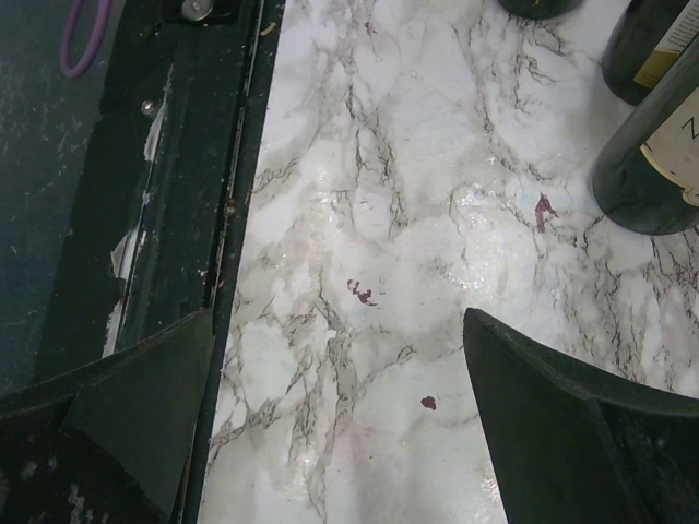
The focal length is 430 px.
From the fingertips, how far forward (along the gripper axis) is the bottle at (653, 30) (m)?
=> approx. 0.183 meters
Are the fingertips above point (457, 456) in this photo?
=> yes
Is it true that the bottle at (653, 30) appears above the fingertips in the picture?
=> yes
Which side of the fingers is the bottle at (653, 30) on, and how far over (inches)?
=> right: 7.2 inches
